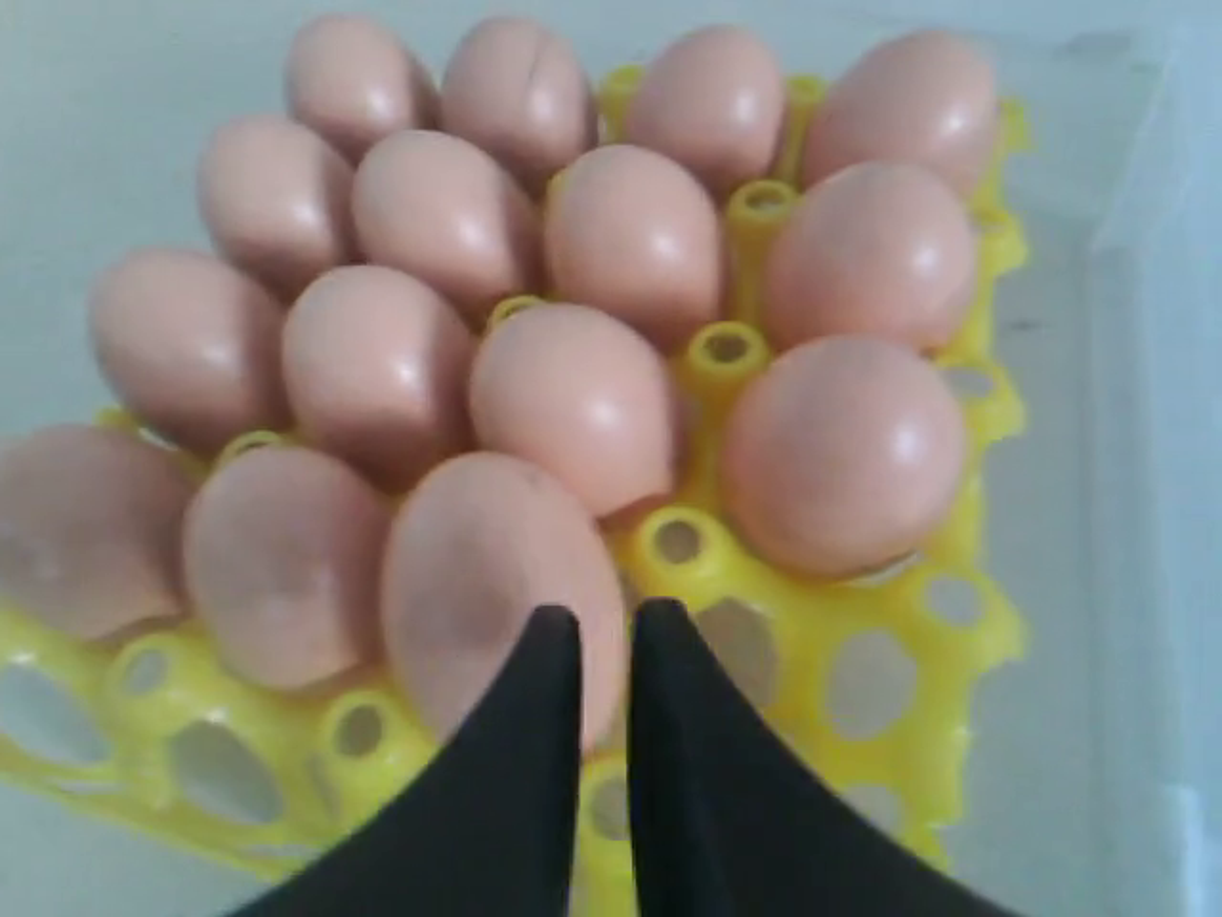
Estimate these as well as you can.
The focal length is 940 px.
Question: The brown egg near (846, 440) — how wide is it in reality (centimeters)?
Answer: 4.2

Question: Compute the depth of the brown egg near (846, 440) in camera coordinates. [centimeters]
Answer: 16.2

